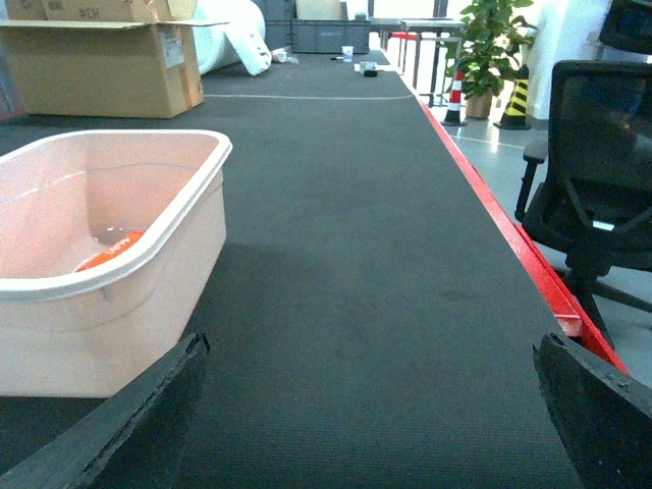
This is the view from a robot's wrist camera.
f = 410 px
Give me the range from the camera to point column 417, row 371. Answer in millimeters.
376 mm.

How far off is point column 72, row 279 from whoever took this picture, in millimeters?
240 mm.

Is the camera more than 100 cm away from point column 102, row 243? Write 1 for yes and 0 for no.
0

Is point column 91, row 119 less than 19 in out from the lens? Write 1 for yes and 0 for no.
0

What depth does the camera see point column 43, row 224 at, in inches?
18.3 in.

